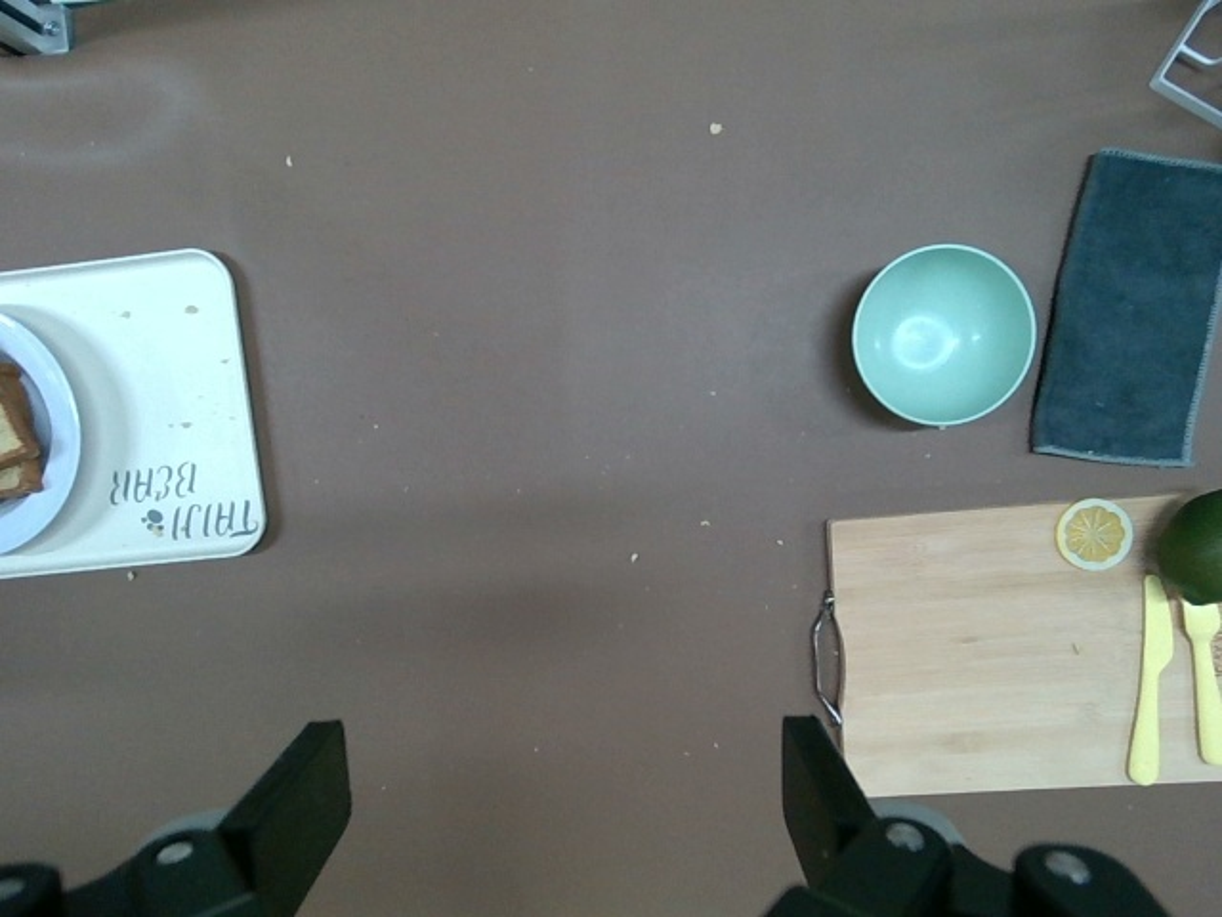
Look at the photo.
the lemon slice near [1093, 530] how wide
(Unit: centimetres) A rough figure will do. 6 cm
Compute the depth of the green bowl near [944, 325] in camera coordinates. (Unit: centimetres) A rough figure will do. 58 cm
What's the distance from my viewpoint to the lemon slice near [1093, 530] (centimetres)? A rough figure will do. 59 cm
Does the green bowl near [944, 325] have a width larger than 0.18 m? No
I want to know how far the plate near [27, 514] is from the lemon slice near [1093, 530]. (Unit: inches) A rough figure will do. 36 in
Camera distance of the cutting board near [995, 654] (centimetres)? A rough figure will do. 60 cm
